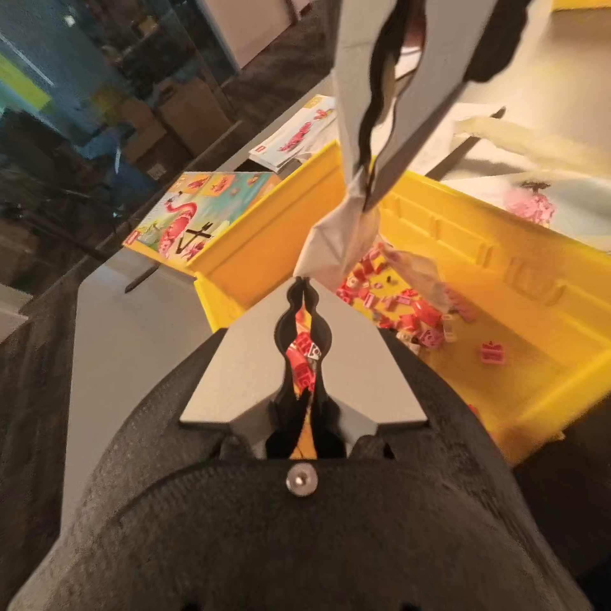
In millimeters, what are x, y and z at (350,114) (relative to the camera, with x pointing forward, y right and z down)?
(126, 22, -94)

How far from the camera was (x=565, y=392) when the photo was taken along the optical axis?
0.493 ft

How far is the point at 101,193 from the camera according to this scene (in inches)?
124.72

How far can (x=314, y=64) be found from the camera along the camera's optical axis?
2317 mm

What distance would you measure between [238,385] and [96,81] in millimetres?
4526

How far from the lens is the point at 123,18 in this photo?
9.015 feet

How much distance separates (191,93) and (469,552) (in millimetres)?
3053

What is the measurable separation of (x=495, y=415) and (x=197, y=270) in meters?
0.31

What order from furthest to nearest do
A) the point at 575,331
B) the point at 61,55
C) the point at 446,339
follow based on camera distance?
the point at 61,55
the point at 446,339
the point at 575,331

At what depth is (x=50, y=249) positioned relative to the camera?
2.96 metres

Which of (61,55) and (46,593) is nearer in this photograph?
(46,593)

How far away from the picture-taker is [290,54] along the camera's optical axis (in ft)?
8.86

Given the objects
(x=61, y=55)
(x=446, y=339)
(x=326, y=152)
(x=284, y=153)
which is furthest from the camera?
(x=61, y=55)

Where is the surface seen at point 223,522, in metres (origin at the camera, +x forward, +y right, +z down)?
(0.045, -0.014, 0.038)

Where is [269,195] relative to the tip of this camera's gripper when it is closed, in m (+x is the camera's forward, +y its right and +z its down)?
(0.126, -0.040, -0.104)

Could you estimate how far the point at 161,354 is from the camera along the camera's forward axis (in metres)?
0.39

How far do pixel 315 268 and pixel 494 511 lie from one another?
0.383 ft

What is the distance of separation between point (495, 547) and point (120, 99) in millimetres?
4499

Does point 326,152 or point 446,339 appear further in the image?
point 326,152

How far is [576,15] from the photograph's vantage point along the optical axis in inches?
13.87

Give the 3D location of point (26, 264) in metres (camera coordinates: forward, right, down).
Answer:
(2.711, -2.954, -0.429)

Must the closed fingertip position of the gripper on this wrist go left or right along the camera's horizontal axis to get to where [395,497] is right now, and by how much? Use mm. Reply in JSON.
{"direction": "right", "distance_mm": 17}

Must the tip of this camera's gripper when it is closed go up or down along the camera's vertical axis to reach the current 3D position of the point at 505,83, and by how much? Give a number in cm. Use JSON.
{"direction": "up", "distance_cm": 28.7}

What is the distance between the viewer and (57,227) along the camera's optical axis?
640mm

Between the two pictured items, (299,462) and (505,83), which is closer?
(299,462)

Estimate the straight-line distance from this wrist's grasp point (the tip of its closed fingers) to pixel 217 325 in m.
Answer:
0.11

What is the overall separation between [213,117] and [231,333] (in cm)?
301.4
